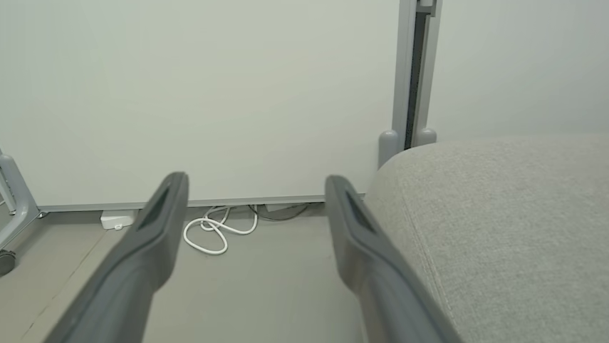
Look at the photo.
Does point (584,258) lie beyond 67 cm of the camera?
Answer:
No
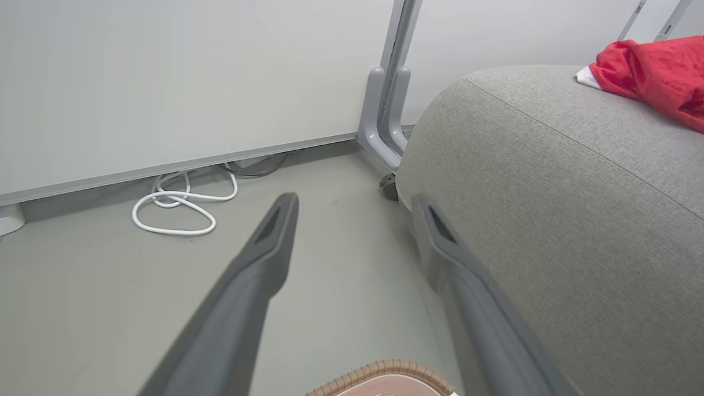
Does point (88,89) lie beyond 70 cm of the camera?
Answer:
No
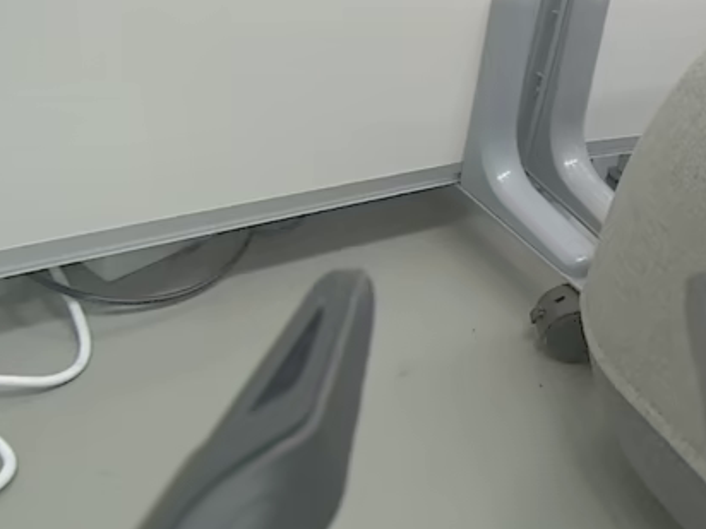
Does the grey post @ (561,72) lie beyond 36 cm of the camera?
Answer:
Yes
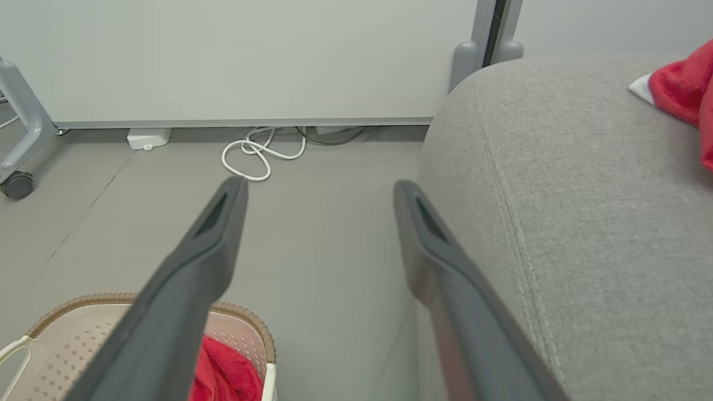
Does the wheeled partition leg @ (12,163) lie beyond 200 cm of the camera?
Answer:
No
